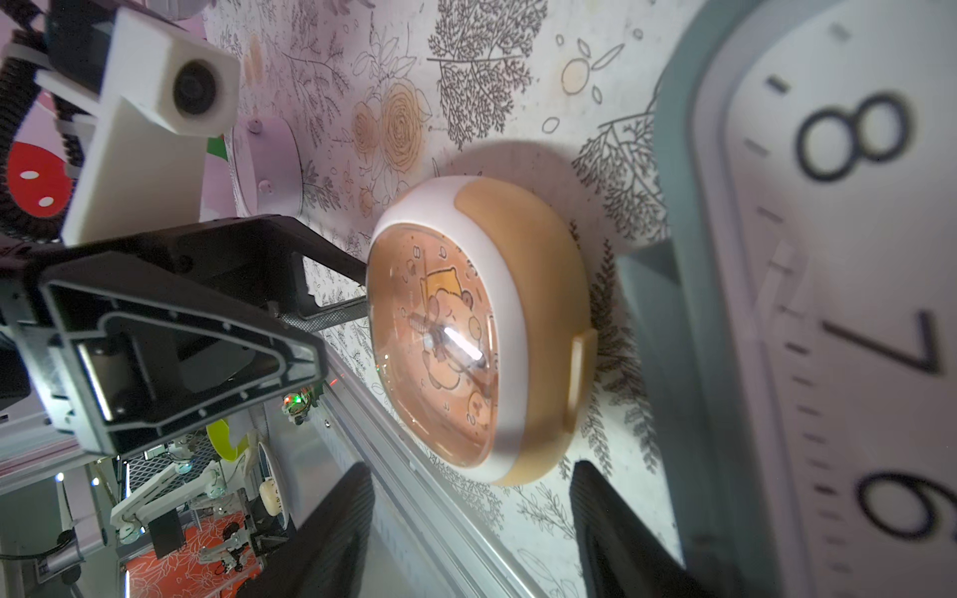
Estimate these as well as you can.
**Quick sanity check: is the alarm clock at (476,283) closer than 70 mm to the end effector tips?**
Yes.

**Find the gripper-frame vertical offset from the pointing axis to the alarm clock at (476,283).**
49 mm up.

